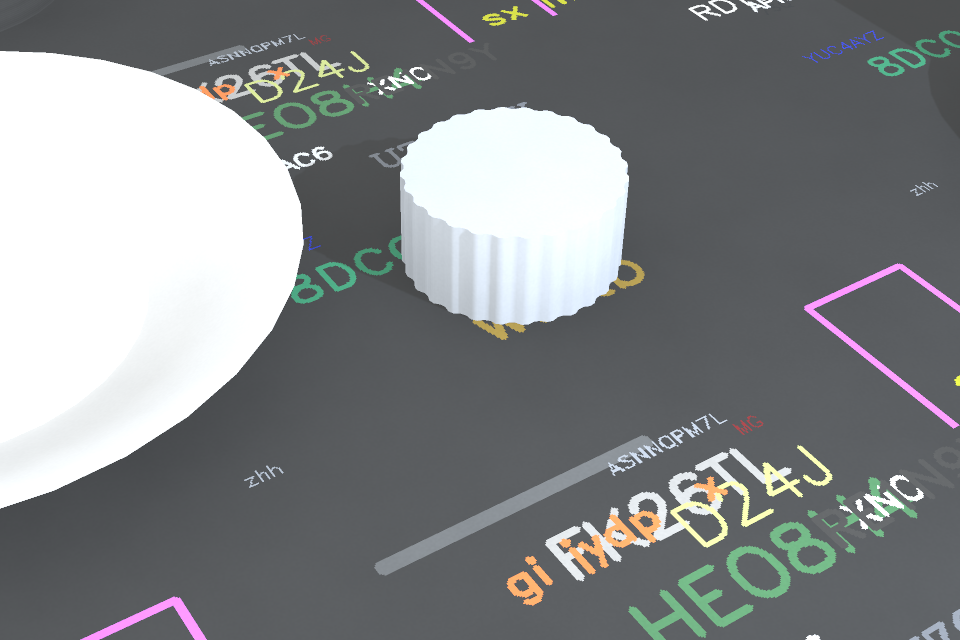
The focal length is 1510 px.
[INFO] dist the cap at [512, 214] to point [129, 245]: 0.104 meters.
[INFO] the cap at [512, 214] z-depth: 0.370 meters.
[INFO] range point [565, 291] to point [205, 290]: 0.089 meters.
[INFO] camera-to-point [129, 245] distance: 0.396 meters.
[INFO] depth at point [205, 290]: 0.372 meters.
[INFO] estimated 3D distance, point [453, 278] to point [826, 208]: 0.114 meters.
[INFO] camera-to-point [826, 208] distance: 0.420 meters.
